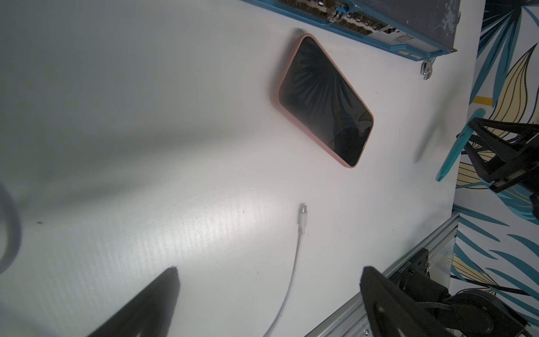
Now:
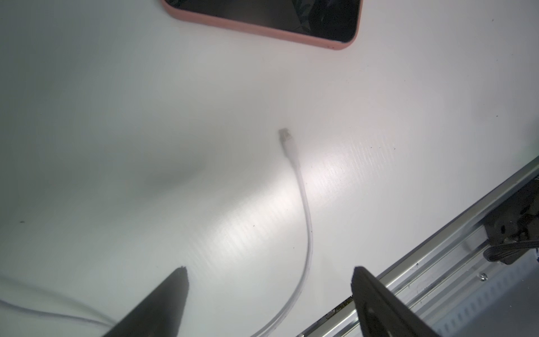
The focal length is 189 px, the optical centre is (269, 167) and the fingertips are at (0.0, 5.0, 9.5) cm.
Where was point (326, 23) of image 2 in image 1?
[346, 152]
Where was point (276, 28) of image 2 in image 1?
[324, 144]
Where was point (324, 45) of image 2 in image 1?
[341, 163]
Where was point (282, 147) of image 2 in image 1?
[298, 215]
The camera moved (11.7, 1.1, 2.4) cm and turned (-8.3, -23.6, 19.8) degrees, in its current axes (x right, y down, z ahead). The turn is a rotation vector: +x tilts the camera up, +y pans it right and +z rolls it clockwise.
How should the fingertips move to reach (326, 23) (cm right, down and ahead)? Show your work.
Same point in image 1: (346, 152)
Lens distortion: small
Without the rotation = (346, 152) rotated by (8.3, 23.6, -19.8) degrees = (447, 63)
Disparity in x = 447 - 326 = 121 px
Pixels from centre = 447 - 269 = 178 px
Depth = (focal length × move right - pixels from centre × move ahead) / disparity = (189 × 11.7 - 178 × 2.4) / 121 = (2211.3 - 427.2) / 121 = 1784.1 / 121 = 14.7 cm
Right of the camera ≈ 4.4 cm
Down from the camera ≈ -10.5 cm
Offset = (right, down, depth) - fingertips = (4.4, -10.5, 14.7) - (0.0, 5.0, 9.5) = (4.4, -15.5, 5.2) cm
Would the fingertips close on that exact spot? no
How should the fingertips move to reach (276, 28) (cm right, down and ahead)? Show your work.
Same point in image 1: (324, 144)
Lens distortion: small
Without the rotation = (324, 144) rotated by (8.3, 23.6, -19.8) degrees = (408, 68)
Disparity in x = 408 - 276 = 132 px
Pixels from centre = 408 - 269 = 139 px
Depth = (focal length × move right - pixels from centre × move ahead) / disparity = (189 × 11.7 - 139 × 2.4) / 132 = (2211.3 - 333.6) / 132 = 1877.7 / 132 = 14.2 cm
Right of the camera ≈ 0.5 cm
Down from the camera ≈ -9.8 cm
Offset = (right, down, depth) - fingertips = (0.5, -9.8, 14.2) - (0.0, 5.0, 9.5) = (0.5, -14.8, 4.7) cm
Would the fingertips close on that exact spot? no
